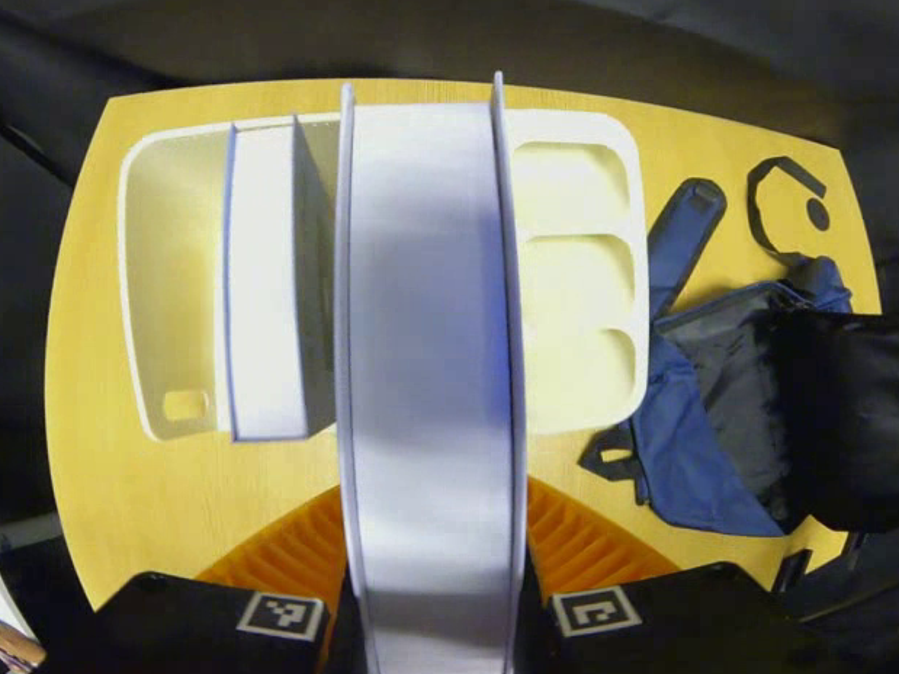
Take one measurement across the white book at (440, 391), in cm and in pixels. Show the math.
Real size ≈ 3.9 cm
Endpoints: (335, 393), (520, 390)
Size in the image = √((520 − 335)² + (393 − 390)²) = 185 px
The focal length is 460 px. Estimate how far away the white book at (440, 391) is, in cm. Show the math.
Depth = focal length × real size / size in the image = 460 × 3.9 / 185 = 9.7 cm
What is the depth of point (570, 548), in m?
0.09
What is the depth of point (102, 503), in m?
0.30
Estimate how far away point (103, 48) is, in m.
0.34
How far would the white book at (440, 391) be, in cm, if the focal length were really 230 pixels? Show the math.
Depth = focal length × real size / size in the image = 230 × 3.9 / 185 = 4.8 cm
